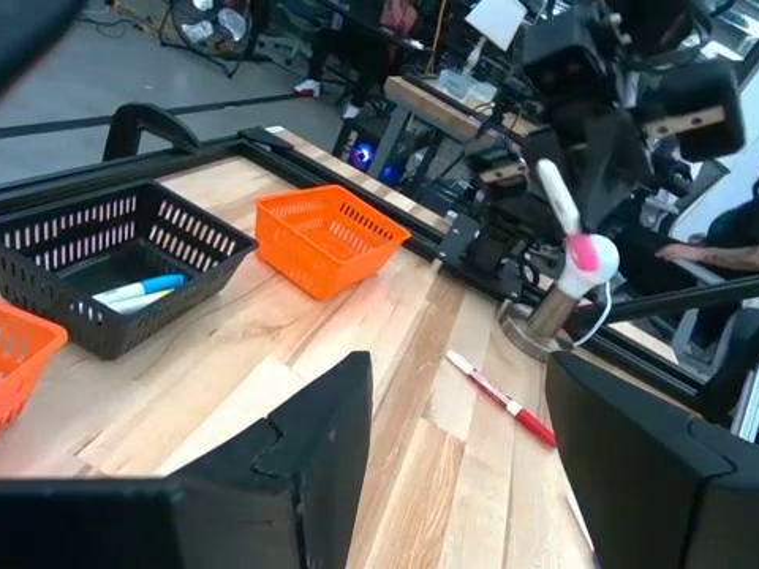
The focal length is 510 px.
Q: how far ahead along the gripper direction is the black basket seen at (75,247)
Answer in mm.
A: It's 267 millimeters.
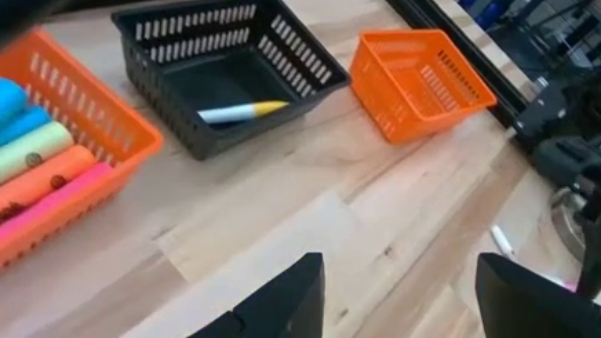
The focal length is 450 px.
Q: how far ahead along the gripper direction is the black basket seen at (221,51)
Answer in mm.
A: It's 316 millimeters.
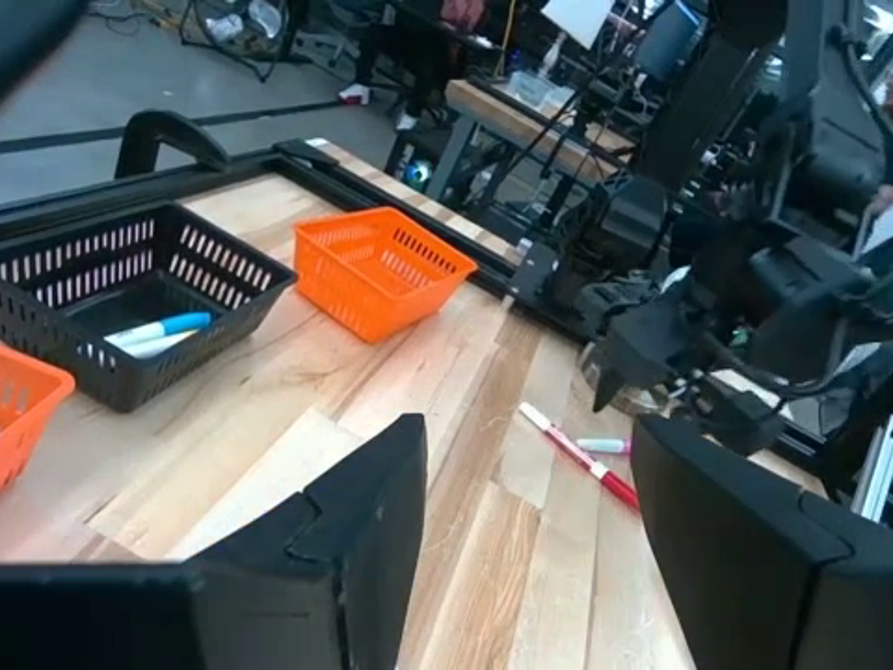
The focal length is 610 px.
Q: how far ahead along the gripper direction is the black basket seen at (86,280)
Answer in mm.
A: It's 272 millimeters.
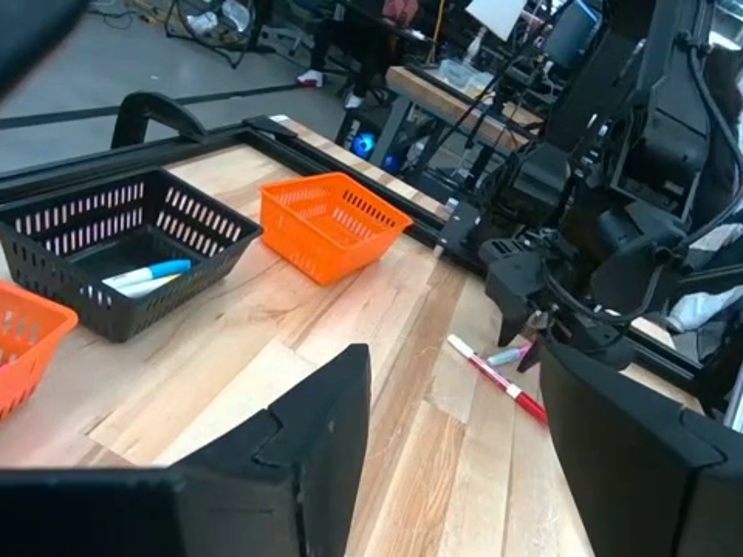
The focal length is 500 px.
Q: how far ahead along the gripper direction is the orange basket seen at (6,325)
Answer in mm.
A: It's 143 millimeters.
